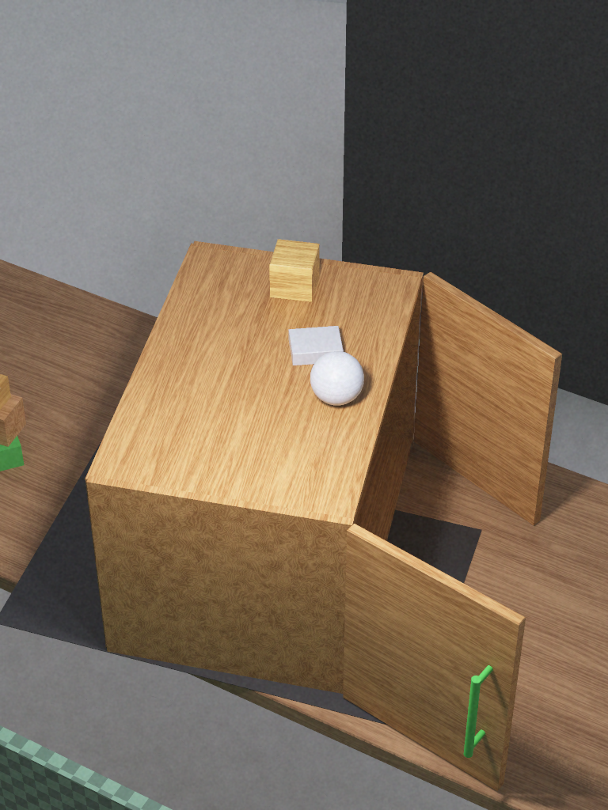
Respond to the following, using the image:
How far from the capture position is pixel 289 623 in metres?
2.131

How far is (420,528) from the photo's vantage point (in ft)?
7.920

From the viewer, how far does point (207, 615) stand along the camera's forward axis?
7.076 ft

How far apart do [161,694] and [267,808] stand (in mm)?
327

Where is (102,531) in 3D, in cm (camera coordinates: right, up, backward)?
(-24.4, -15.3, -209.3)

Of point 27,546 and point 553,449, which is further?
point 553,449

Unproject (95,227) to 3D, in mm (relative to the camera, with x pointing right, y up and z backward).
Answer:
(-523, 446, -4330)

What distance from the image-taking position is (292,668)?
2190mm

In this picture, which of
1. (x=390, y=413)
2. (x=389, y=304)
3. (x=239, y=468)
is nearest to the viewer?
(x=239, y=468)

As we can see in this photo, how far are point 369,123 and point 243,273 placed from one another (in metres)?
1.440

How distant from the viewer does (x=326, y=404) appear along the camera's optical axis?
7.017 feet

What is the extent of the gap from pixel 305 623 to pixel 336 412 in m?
0.263

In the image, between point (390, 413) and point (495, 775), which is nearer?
point (495, 775)

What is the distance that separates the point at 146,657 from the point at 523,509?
569 mm

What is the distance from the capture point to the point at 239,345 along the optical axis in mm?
2222

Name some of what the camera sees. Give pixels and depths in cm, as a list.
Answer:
- box (313, 343): 219.3 cm

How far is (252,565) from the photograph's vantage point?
2.074 m

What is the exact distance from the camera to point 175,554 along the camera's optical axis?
2091 mm
